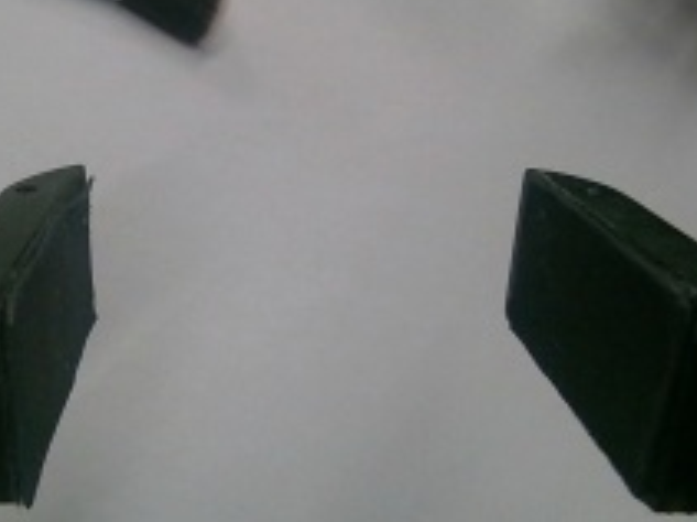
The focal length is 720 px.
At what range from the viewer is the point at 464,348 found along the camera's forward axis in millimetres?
220

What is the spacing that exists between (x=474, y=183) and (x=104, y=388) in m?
0.151

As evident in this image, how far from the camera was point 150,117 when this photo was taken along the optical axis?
196 mm

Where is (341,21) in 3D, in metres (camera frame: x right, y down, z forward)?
(-0.003, -0.088, 0.261)

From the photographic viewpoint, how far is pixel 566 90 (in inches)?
12.45

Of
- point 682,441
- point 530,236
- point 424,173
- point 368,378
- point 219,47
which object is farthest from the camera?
point 424,173

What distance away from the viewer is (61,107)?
182 millimetres

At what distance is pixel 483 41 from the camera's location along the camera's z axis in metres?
0.303

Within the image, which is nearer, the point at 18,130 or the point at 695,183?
the point at 18,130

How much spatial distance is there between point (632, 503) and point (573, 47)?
0.653 ft

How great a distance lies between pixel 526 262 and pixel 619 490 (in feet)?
0.466

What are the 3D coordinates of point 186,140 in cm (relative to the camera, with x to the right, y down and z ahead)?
(-4.6, -3.5, 20.0)

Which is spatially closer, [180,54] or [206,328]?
[206,328]

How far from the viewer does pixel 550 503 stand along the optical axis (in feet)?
0.692

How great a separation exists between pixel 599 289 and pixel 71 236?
0.066 meters

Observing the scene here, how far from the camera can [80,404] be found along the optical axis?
5.99 inches

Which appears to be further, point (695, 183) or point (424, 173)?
point (695, 183)

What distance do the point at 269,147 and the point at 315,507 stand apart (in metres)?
0.102

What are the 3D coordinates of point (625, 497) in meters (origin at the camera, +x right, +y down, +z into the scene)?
(0.078, 0.068, 0.227)

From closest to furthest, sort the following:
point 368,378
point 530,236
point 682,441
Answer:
point 682,441, point 530,236, point 368,378

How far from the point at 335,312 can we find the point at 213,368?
0.137 feet

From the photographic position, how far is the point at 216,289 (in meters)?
0.183

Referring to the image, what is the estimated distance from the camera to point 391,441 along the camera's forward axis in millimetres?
192
